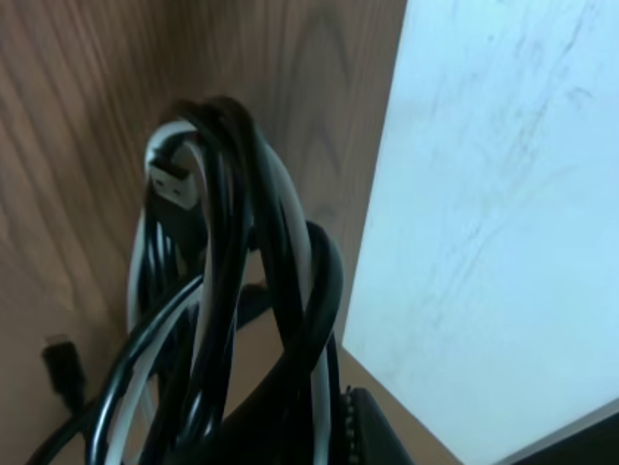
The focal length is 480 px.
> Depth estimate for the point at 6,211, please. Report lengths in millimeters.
about 272 millimeters
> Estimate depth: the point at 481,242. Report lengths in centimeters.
about 51.0 centimeters
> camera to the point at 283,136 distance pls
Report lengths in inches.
about 16.1 inches
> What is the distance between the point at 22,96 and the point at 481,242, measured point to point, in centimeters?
about 43.1 centimeters
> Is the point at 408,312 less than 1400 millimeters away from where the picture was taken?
yep
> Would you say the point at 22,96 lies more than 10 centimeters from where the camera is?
yep
